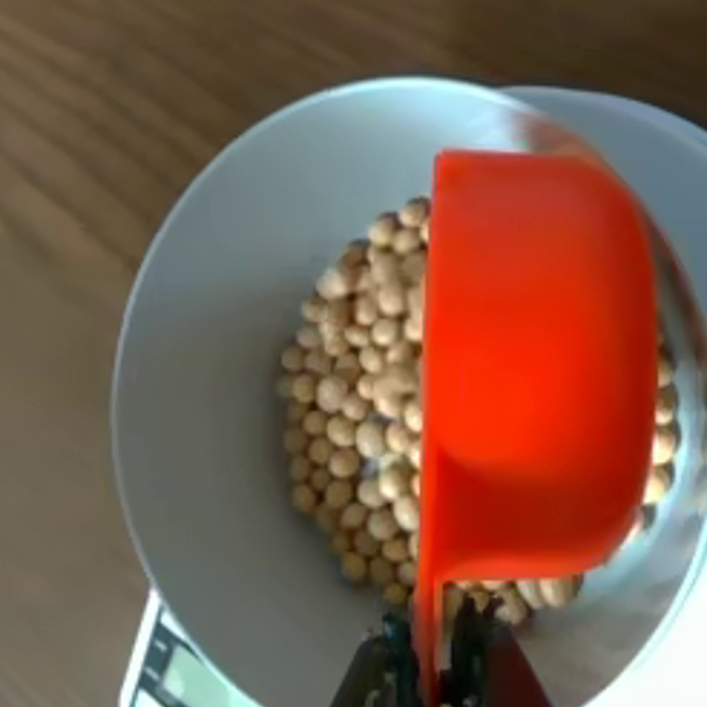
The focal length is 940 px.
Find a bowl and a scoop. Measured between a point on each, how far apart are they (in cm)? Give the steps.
Bowl: pixel (191, 352), depth ~ 20.0 cm
Scoop: pixel (541, 377), depth ~ 9.9 cm
Difference across the image ~ 6.1 cm
Depth difference = 20.0 - 9.9 = 10.1 cm
Straight-line distance = sqrt(difference across the image**2 + depth difference**2) = sqrt(6.1**2 + 10.1**2) = 11.8 cm
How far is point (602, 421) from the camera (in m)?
0.100
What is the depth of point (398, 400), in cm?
19.5
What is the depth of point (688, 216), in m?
0.182
